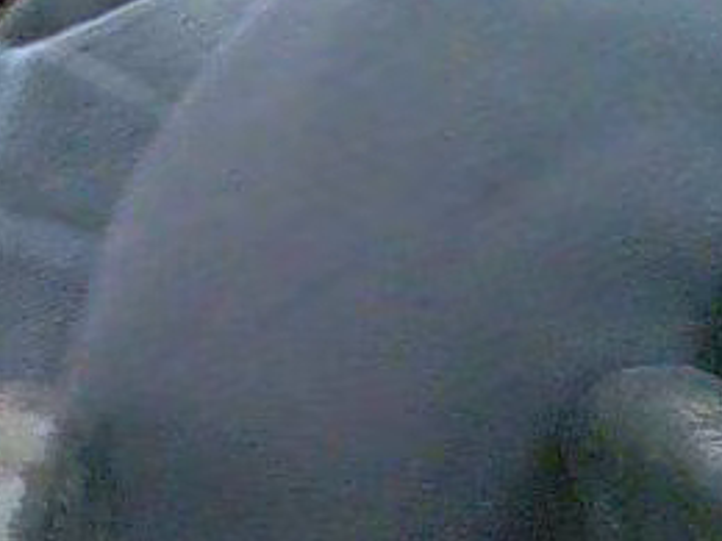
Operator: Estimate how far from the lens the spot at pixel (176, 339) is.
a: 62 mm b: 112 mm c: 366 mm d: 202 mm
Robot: b
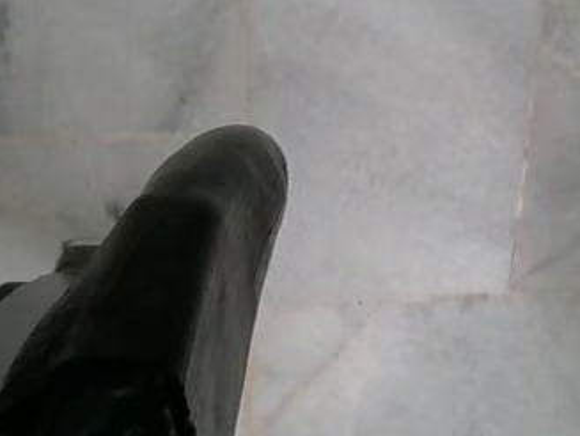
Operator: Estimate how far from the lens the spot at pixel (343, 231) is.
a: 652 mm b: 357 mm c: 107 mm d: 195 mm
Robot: a
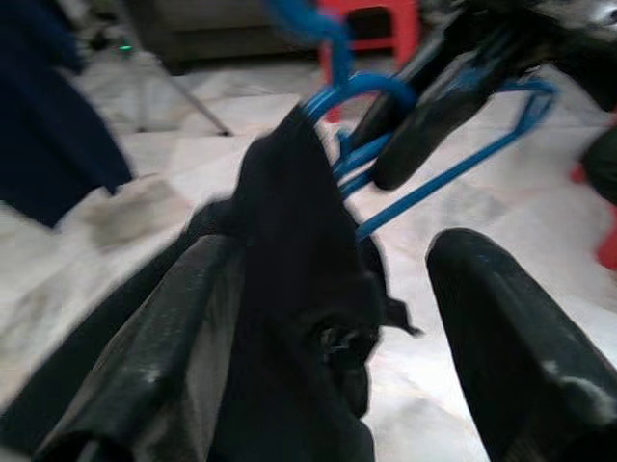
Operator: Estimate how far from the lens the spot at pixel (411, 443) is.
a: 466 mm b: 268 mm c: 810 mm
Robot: c
